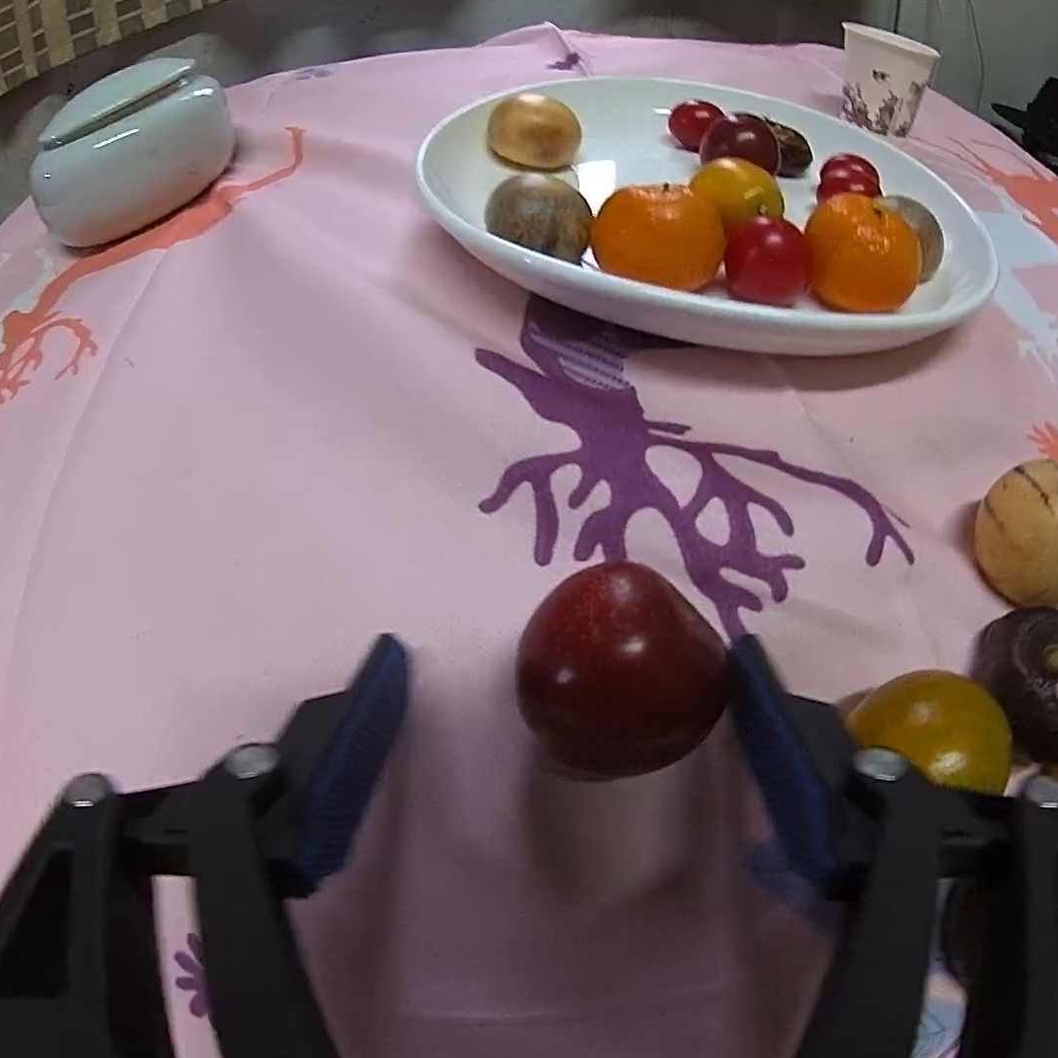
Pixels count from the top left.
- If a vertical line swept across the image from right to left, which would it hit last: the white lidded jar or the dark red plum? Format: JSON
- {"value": "the white lidded jar"}
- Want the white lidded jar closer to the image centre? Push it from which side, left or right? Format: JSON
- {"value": "left"}
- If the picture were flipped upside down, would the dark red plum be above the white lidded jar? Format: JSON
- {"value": "yes"}
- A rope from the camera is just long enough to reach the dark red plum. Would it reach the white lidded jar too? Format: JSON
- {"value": "no"}
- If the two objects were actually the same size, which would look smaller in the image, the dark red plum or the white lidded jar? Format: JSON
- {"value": "the white lidded jar"}
